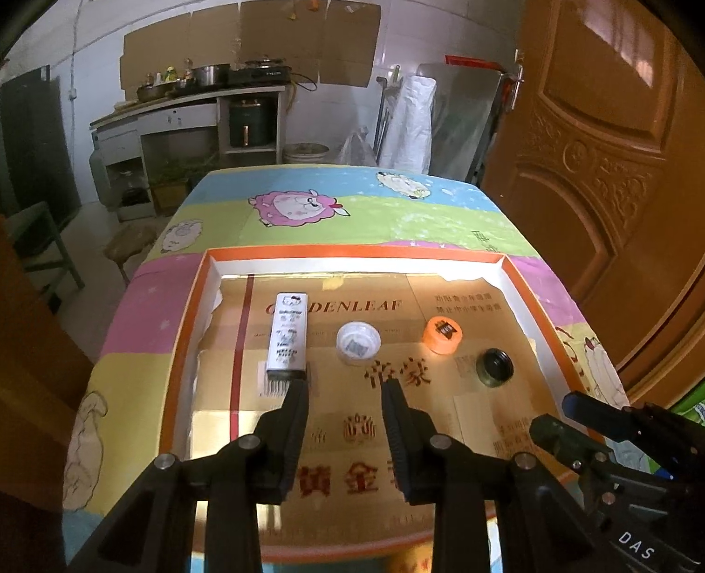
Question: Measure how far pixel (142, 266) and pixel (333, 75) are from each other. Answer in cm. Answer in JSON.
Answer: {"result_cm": 185.1}

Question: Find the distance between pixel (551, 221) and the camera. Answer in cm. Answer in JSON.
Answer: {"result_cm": 62.7}

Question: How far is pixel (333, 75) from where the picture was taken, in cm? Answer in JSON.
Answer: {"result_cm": 149.6}

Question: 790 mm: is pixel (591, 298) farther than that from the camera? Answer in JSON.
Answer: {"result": false}

